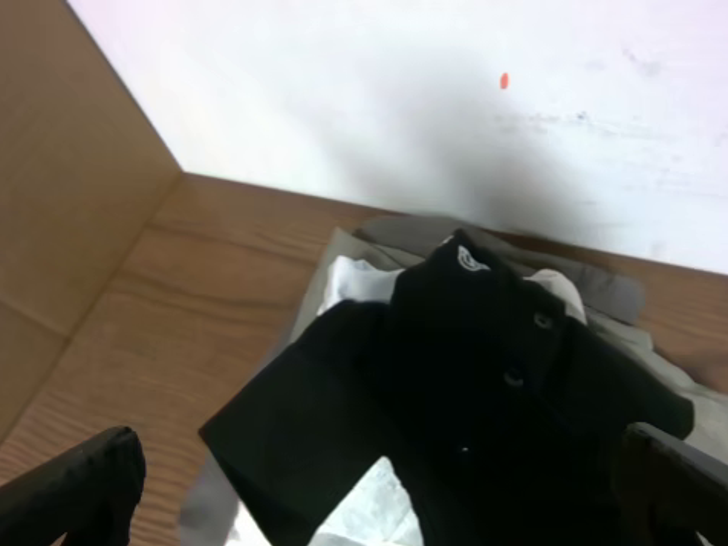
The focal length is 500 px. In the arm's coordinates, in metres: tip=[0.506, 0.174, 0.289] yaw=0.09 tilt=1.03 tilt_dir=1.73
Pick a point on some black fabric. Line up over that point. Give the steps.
Black fabric: at (456, 381)
Going straight down, the gripper lands at: (414, 532)
Gap right in the image ≈ 0.024 m
Gap up in the image ≈ 0.067 m
Image right, in the arm's axes = (cos(yaw), sin(yaw)) = (cos(0.09), sin(0.09)) = (0.996, 0.090)
Image up, in the arm's axes = (-sin(yaw), cos(yaw)) = (-0.090, 0.996)
Move = gap right × image right + gap up × image up = 0.024 × (0.996, 0.090) + 0.067 × (-0.090, 0.996) = (0.018, 0.069) m
Goal = tip + move = (0.506, 0.174) + (0.018, 0.069) = (0.524, 0.243) m
Length of the move = √(0.018² + 0.069²) = 0.071 m
Lined up before the move (within 0.02 m)? 0.071 ≥ 0.02, so no
